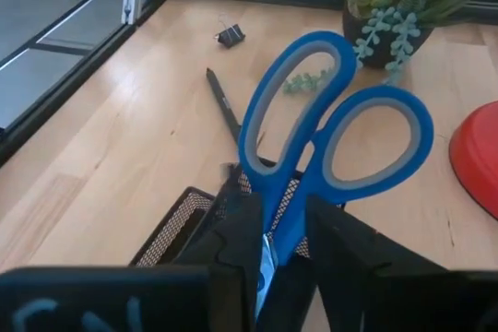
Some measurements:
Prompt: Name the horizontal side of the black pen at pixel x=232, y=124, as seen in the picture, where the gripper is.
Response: Right.

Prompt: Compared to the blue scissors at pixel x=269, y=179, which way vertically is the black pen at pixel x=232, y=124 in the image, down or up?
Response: Up.

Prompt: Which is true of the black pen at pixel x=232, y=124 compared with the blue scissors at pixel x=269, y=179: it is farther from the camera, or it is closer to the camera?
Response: Farther.

